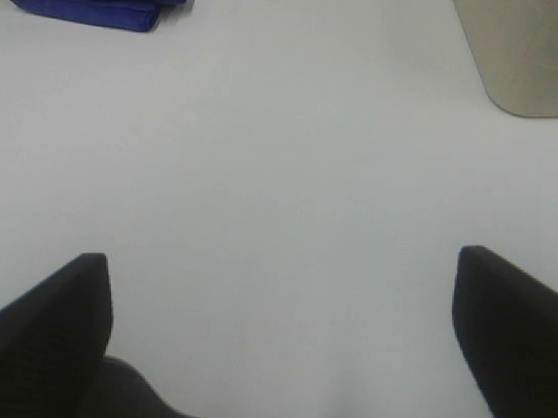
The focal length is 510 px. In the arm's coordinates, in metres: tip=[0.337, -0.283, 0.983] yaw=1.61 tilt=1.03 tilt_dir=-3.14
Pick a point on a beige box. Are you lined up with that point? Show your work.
Beige box: pixel (526, 16)
Where the gripper would land if lowered straight down: below the image
Error right in the image ≈ 0.191 m
Error up in the image ≈ 0.257 m
Image right, in the arm's axes = (cos(yaw), sin(yaw)) = (cos(1.61), sin(1.61)) = (-0.039, 0.999)
Image up, in the arm's axes = (-sin(yaw), cos(yaw)) = (-0.999, -0.039)
Move = error right * image right + error up * image up = 0.191 * (-0.039, 0.999) + 0.257 * (-0.999, -0.039) = (-0.264, 0.181) m
New position = tip + move = (0.337, -0.283) + (-0.264, 0.181) = (0.073, -0.102) m
Length of the move = sqrt((-0.264)^2 + 0.181^2) = 0.320 m
Lined up (within 0.02 m)? 0.320 >= 0.02, so no
